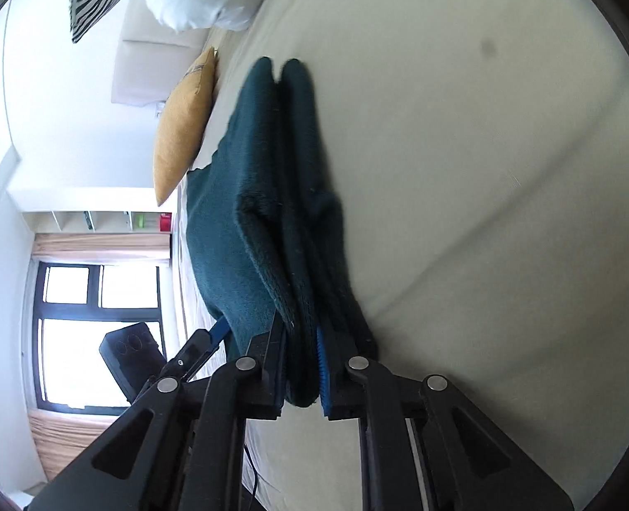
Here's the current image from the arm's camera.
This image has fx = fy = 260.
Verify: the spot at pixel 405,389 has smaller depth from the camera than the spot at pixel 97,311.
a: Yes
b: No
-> a
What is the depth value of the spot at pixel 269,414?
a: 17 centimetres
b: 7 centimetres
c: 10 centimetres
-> b
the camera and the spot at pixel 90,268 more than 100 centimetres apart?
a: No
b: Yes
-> b
